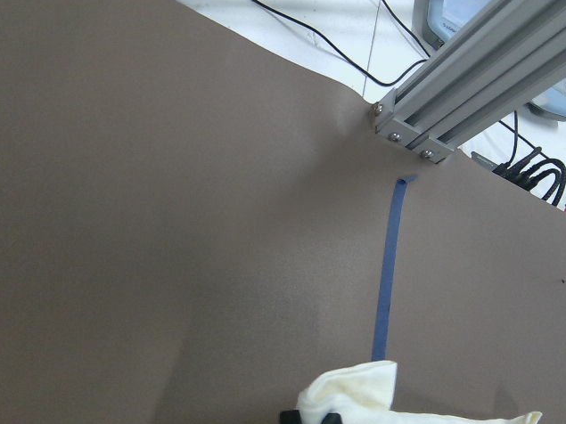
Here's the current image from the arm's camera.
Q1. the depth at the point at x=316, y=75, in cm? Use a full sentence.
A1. Relative to the camera, the point at x=316, y=75 sits at a depth of 33.3 cm.

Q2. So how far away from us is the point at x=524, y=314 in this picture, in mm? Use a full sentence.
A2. The point at x=524, y=314 is at a depth of 335 mm.

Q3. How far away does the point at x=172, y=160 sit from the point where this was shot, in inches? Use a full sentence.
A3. From the viewpoint of this photo, the point at x=172, y=160 is 10.1 in away.

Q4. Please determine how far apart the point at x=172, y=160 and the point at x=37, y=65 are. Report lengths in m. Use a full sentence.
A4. The distance separating the point at x=172, y=160 and the point at x=37, y=65 is roughly 0.094 m.

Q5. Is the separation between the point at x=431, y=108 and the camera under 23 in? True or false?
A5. True.

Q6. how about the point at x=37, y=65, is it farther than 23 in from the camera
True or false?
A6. False.

